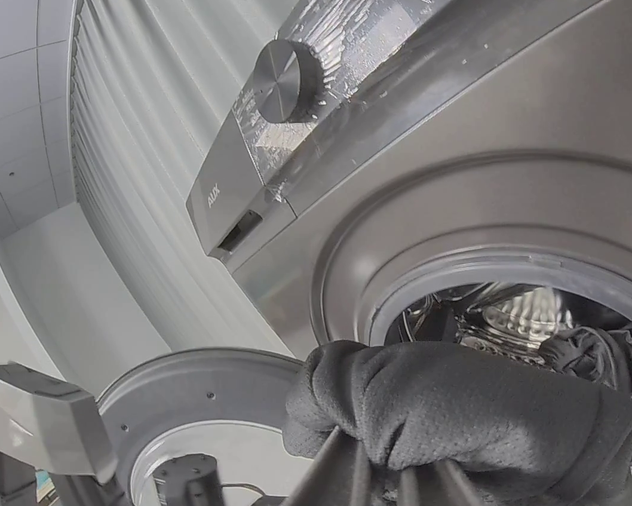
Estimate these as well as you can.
What's the distance from my viewpoint to the spot at pixel (573,249)?
14.6 cm
which is deeper the spot at pixel (300,83) or the spot at pixel (206,7)
The spot at pixel (206,7)
What depth does the camera see the spot at pixel (284,131) at?
22.6 cm
What's the depth to the spot at pixel (531,305)?
47.3 cm
Is it the spot at pixel (173,50) or the spot at pixel (341,57) that's farther from the camera?
The spot at pixel (173,50)
